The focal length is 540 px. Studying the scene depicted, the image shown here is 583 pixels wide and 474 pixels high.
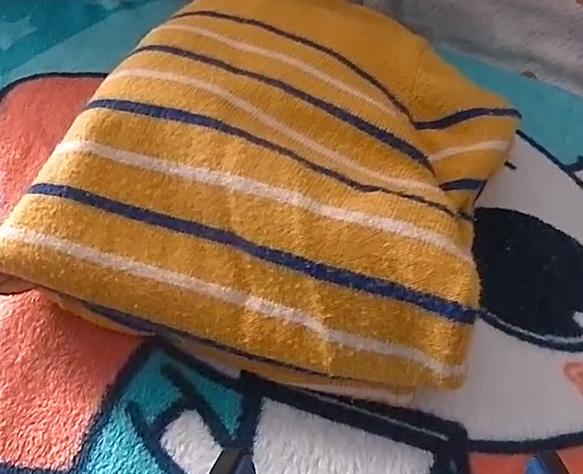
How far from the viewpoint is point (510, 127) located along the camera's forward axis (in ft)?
0.875

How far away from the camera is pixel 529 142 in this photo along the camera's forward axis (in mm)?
325

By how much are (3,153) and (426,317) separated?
0.901ft

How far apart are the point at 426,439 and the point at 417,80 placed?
0.565 feet

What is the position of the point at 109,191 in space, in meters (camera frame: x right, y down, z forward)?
(-0.072, -0.019, 0.202)

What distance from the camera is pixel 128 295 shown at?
0.192 meters

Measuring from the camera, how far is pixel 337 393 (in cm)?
21.0

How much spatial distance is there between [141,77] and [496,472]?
0.225 m

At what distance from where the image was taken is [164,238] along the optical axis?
19.6 centimetres

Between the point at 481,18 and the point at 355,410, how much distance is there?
26.1 centimetres

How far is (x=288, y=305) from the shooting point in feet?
0.603

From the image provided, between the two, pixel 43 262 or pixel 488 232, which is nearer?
pixel 43 262

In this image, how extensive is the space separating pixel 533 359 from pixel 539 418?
0.030 meters

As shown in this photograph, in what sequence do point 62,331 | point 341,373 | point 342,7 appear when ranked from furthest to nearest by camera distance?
point 342,7, point 62,331, point 341,373

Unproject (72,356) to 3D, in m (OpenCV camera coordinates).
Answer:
(-0.097, 0.048, 0.217)

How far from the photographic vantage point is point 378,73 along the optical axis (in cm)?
25.2

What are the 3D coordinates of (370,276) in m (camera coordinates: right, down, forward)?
(0.025, 0.013, 0.169)

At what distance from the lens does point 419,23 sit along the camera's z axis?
34.5cm

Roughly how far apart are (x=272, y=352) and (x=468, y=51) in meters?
0.260

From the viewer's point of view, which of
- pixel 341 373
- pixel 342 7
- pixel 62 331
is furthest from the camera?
pixel 342 7

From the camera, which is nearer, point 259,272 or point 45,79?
point 259,272

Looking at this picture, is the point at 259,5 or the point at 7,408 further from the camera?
the point at 259,5

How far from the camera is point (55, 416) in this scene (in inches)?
7.82
